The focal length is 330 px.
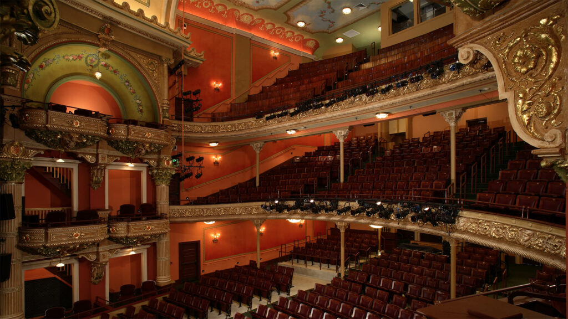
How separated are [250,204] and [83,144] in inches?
256

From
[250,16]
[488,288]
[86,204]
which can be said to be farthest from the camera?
[250,16]

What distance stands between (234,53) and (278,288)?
444 inches

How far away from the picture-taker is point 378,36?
19.0 metres

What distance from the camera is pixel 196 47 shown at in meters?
15.4

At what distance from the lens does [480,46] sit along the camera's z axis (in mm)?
3344

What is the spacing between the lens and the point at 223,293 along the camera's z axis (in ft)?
35.5

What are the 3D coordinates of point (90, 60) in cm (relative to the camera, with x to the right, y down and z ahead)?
(-669, -343, 1157)

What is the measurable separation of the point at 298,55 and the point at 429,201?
44.4ft

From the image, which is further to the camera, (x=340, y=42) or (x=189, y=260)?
(x=340, y=42)

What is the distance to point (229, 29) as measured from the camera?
650 inches

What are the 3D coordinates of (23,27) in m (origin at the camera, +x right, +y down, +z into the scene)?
(-1.91, -0.96, 2.44)

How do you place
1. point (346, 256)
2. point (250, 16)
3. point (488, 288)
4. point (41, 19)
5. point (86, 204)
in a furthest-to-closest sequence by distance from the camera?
point (250, 16), point (346, 256), point (86, 204), point (488, 288), point (41, 19)

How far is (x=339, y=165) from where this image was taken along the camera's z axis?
14.3 m

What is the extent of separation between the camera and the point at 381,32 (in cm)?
1669

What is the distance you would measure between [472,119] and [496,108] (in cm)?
112

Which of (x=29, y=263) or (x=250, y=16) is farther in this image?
(x=250, y=16)

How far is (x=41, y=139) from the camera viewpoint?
375 inches

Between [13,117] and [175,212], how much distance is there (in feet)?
19.9

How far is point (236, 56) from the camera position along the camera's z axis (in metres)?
16.8

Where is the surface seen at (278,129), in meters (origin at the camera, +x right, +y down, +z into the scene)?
(-0.24, -1.24, 13.67)

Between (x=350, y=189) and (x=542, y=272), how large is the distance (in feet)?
18.8

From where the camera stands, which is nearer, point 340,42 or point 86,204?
point 86,204
